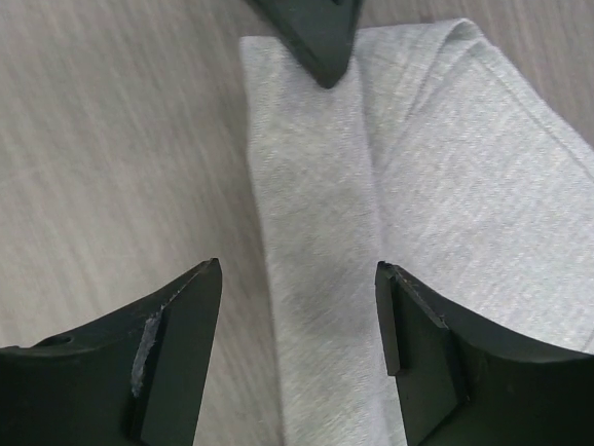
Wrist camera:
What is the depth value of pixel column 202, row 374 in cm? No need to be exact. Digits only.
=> 13
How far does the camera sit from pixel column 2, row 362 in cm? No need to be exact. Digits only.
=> 5
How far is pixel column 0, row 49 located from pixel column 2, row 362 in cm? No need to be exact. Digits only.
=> 19
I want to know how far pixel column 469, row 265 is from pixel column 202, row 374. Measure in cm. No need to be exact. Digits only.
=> 16
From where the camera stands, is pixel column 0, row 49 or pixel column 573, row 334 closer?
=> pixel column 0, row 49
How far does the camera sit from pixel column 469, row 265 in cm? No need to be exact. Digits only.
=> 22
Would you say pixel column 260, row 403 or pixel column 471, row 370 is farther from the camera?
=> pixel column 260, row 403
